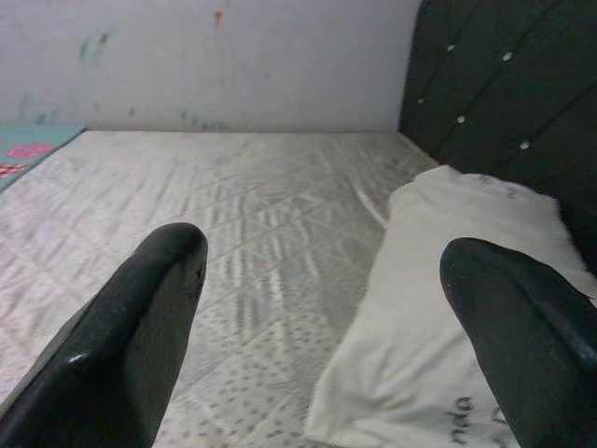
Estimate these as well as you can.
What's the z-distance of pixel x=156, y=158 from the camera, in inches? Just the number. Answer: 44.4
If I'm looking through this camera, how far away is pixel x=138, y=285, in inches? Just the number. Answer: 2.7
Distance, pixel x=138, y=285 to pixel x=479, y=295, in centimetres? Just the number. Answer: 7.2
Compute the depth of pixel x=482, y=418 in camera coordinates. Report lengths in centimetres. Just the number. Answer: 37.3
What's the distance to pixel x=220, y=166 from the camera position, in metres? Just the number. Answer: 1.100
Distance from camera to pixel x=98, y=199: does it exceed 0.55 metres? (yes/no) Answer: Yes
